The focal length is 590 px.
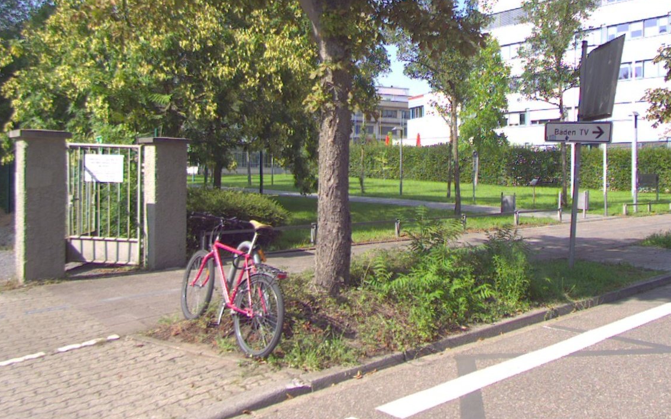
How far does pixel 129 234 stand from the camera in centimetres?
913

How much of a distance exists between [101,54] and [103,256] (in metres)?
3.79

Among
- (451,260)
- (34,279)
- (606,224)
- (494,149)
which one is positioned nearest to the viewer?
(451,260)

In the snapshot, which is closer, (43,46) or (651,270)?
(651,270)

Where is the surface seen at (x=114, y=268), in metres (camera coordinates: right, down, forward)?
(-3.32, 0.83, 8.92)

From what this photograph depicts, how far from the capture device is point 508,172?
47201 millimetres

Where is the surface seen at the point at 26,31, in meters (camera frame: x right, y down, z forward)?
(-6.29, -3.50, 11.81)

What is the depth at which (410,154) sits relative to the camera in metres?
55.1

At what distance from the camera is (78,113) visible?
38.0 feet

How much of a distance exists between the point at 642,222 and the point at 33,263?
52.3 ft

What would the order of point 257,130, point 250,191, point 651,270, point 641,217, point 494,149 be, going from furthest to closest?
point 494,149
point 641,217
point 257,130
point 250,191
point 651,270

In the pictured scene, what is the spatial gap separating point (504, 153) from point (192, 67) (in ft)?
131

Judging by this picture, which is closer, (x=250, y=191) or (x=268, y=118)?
(x=250, y=191)

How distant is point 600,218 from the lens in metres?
17.9

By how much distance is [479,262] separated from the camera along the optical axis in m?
7.42

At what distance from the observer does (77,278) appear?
7944 mm

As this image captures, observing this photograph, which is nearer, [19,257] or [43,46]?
[19,257]

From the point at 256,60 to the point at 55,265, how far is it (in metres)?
5.89

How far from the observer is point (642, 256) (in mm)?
10570

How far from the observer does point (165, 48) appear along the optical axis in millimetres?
10931

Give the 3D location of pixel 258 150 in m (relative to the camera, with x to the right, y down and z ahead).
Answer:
(-1.77, -1.30, 13.39)

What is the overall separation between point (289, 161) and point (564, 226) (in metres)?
10.7

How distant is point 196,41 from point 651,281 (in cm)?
897
